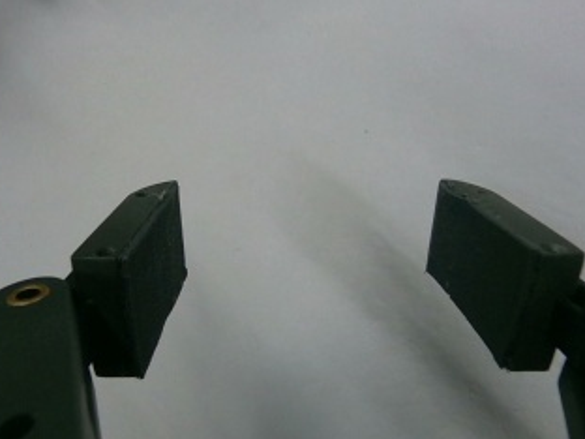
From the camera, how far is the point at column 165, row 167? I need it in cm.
17.9 centimeters.
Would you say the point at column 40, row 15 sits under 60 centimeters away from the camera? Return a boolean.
True
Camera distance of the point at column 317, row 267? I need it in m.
It's about 0.143 meters away.
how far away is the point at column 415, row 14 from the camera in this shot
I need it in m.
It's about 0.174 meters away.
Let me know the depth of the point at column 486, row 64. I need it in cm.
Roughly 15.6 centimeters from the viewpoint.
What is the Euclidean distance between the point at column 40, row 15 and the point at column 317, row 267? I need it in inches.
It's about 10.0 inches.
